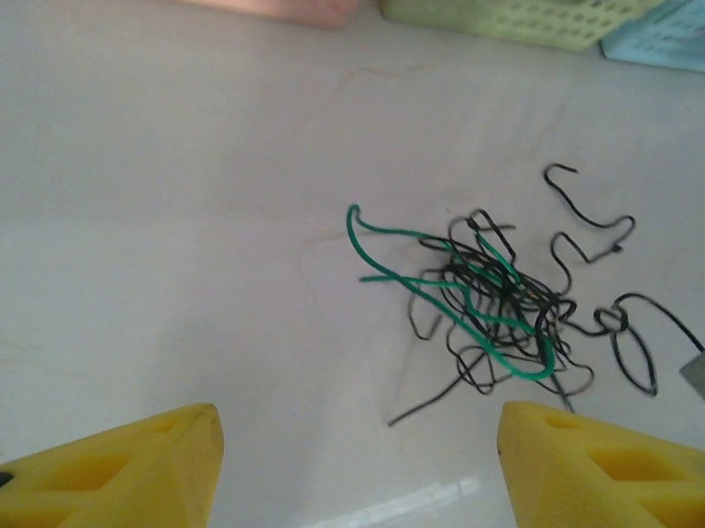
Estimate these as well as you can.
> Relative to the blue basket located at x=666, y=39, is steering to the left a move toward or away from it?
Away from
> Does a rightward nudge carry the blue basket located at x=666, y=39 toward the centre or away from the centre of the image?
Away from the centre
